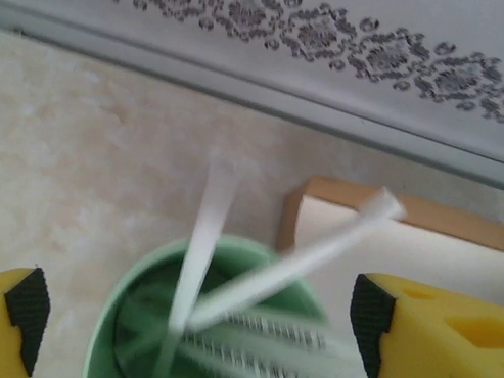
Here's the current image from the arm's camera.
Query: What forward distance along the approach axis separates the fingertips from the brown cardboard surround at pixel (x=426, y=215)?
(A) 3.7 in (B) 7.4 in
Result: B
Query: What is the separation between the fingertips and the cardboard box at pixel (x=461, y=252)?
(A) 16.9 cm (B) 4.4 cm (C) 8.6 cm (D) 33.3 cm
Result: D
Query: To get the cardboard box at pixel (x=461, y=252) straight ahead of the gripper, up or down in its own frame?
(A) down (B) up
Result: A
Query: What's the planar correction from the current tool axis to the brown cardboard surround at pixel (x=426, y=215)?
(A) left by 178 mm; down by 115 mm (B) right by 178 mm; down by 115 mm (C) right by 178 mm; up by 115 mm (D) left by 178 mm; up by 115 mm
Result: B
